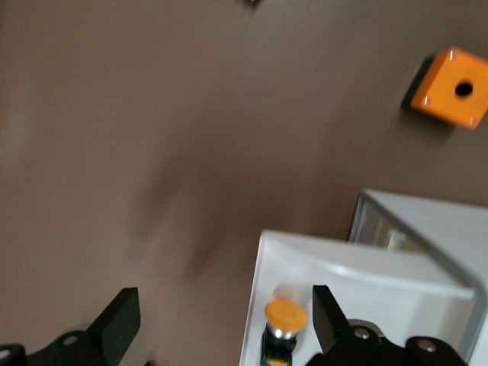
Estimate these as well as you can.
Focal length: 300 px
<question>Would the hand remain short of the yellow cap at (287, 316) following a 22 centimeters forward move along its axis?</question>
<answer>No</answer>
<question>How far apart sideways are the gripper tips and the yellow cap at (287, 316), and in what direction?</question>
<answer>4.8 centimeters to the right</answer>
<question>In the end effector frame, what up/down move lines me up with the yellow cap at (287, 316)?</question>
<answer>6.8 centimeters down</answer>
